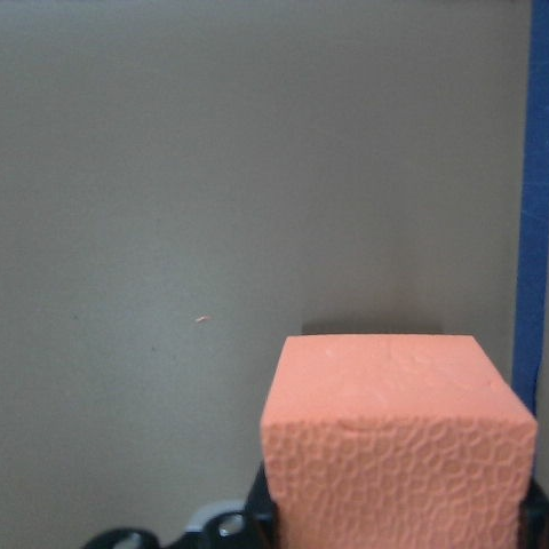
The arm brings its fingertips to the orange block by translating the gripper zero centimetres to the right, two centimetres up and three centimetres back.
